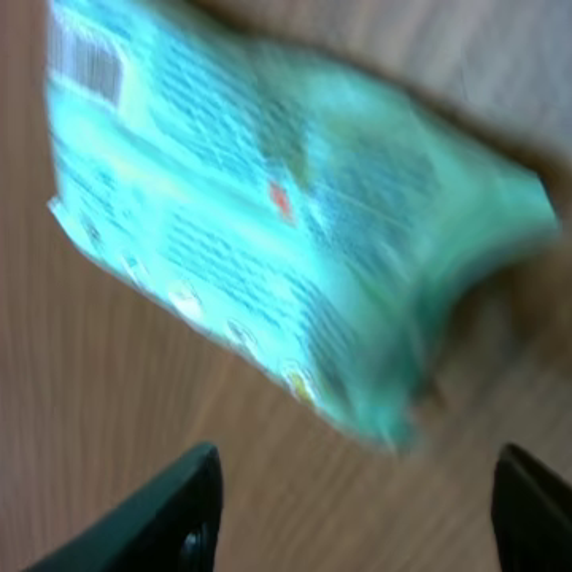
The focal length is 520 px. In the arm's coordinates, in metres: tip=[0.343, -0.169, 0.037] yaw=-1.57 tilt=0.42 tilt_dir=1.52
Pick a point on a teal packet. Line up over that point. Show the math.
Teal packet: pixel (283, 200)
Spot straight below the gripper: (425, 356)
Offset right in the picture: about -0.029 m
Offset up in the picture: about 0.042 m
Picture right, in the arm's axes = (cos(yaw), sin(yaw)) = (cos(-1.57), sin(-1.57)) = (0.001, -1.000)
Picture up, in the arm's axes = (-sin(yaw), cos(yaw)) = (1.000, 0.001)
Move = offset right * picture right + offset up * picture up = -0.029 * (0.001, -1.000) + 0.042 * (1.000, 0.001) = (0.042, 0.029) m
New position = tip + move = (0.343, -0.169) + (0.042, 0.029) = (0.385, -0.140) m
Distance to move = sqrt(0.042^2 + 0.029^2) = 0.051 m
Lined up before the move (within 0.02 m)? 0.051 >= 0.02, so no
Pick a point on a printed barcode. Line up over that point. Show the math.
Printed barcode: pixel (85, 61)
Spot straight below the gripper: (425, 356)
Offset right in the picture: about -0.086 m
Offset up in the picture: about 0.070 m
Picture right, in the arm's axes = (cos(yaw), sin(yaw)) = (cos(-1.57), sin(-1.57)) = (0.001, -1.000)
Picture up, in the arm's axes = (-sin(yaw), cos(yaw)) = (1.000, 0.001)
Move = offset right * picture right + offset up * picture up = -0.086 * (0.001, -1.000) + 0.070 * (1.000, 0.001) = (0.070, 0.086) m
New position = tip + move = (0.343, -0.169) + (0.070, 0.086) = (0.413, -0.083) m
Distance to move = sqrt(0.070^2 + 0.086^2) = 0.111 m
Lined up before the move (within 0.02 m)? 0.111 >= 0.02, so no
